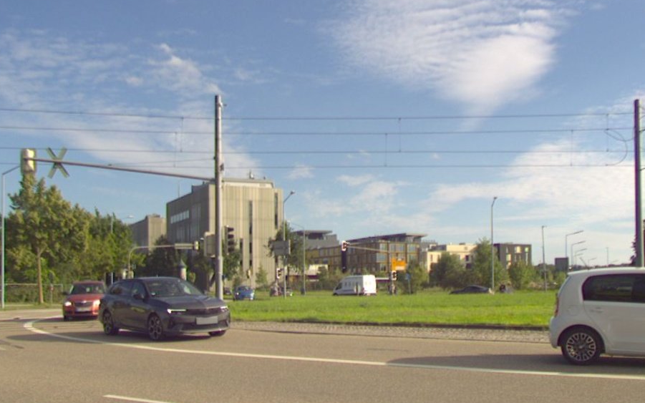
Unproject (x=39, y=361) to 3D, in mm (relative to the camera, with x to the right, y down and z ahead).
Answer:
(-5281, 2895, 12946)

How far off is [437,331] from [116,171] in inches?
637

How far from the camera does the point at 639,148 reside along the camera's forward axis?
3122cm

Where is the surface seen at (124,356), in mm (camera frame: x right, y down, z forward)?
(-3754, 2859, 13246)

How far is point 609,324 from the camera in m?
10.6

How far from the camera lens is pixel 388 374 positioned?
33.2ft

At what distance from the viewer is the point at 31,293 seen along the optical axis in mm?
66836

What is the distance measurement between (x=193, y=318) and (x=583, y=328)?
8935 mm

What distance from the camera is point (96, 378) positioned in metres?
10.2

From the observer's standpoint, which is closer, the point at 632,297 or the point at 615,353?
the point at 615,353

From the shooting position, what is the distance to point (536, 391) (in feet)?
28.3

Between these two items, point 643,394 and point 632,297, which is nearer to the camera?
point 643,394

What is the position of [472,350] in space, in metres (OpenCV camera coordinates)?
(2.76, 2.68, 13.09)

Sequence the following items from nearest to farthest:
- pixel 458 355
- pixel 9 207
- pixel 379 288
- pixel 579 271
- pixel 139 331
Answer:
1. pixel 579 271
2. pixel 458 355
3. pixel 139 331
4. pixel 9 207
5. pixel 379 288

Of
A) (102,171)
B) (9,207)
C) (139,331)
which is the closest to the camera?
(139,331)

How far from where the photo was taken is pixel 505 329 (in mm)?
16465

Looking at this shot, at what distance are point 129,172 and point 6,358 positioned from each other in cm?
1518

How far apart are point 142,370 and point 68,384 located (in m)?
1.44

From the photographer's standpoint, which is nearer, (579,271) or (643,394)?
(643,394)

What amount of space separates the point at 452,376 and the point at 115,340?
1043 cm

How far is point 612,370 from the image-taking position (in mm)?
10255

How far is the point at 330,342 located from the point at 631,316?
21.7 feet

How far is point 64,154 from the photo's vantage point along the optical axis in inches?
1103
